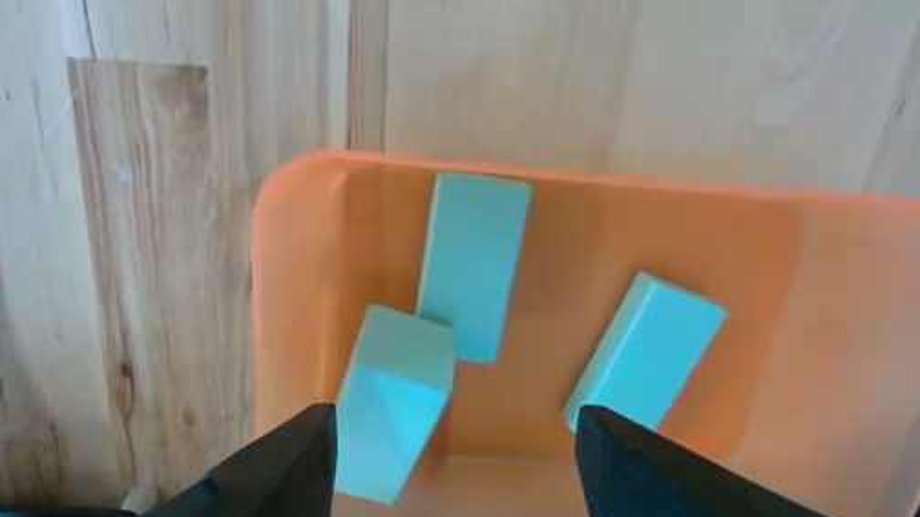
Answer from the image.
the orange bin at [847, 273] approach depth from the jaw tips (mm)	112
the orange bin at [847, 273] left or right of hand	right
